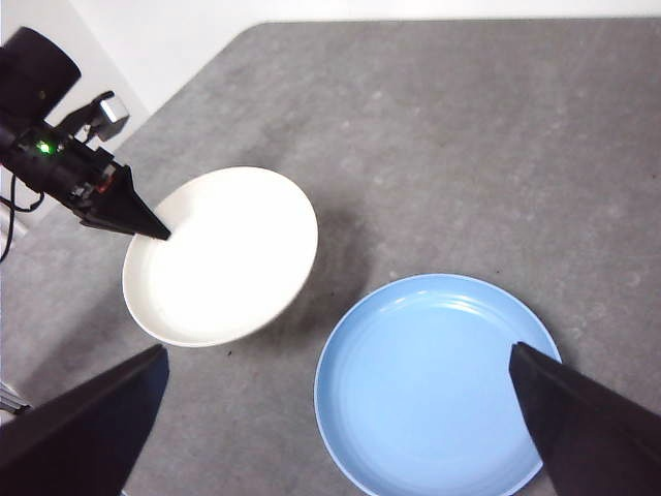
> If a printed copy of the photo were rotated by 180 degrees twice, where would the blue plate at pixel [440, 382] be, right or left?
(A) right (B) left
A
> Which half of the photo would a careless crop have to discard to lose the part of the white plate at pixel [222, 258], right or left?
(A) right (B) left
B
